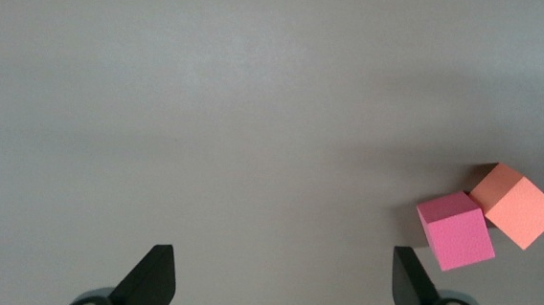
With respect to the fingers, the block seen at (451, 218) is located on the right.
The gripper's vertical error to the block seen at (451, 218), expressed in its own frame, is 2.4 inches down.
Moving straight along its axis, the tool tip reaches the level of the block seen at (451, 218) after 9.5 inches.
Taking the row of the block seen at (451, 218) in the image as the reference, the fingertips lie below it.
